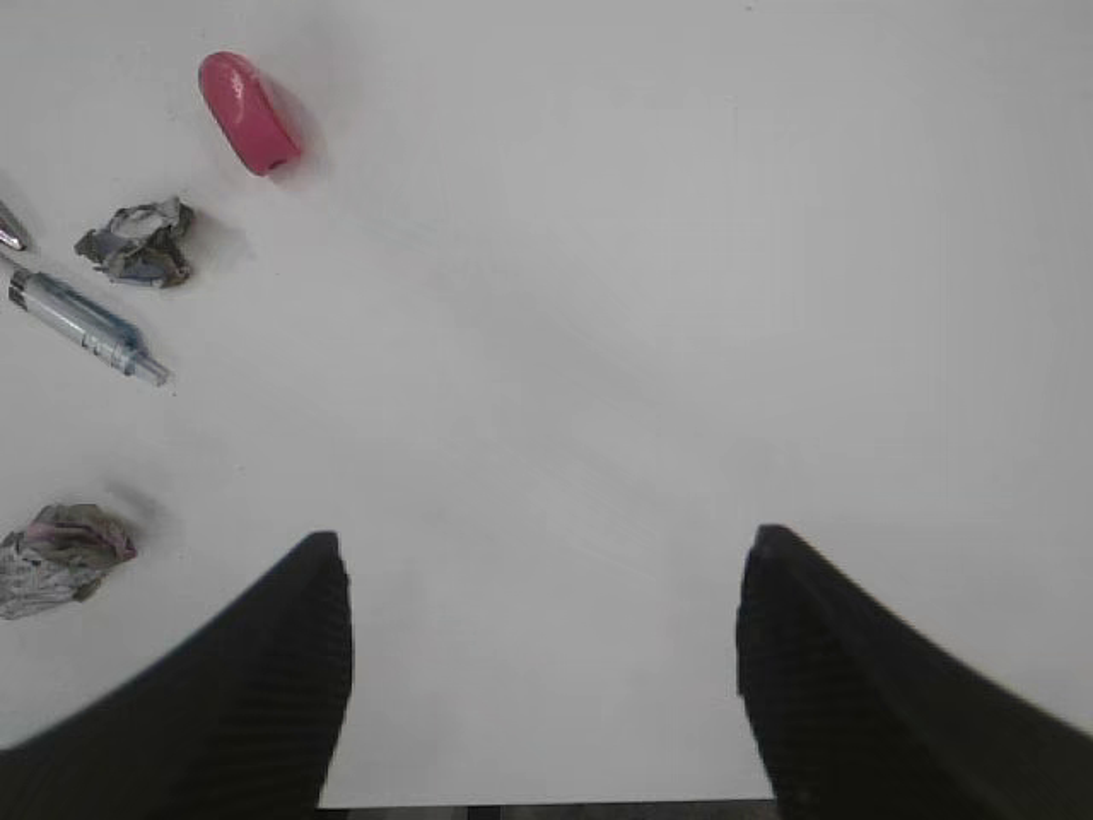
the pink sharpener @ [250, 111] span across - 2.0 cm
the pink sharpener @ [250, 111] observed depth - 28.5 cm
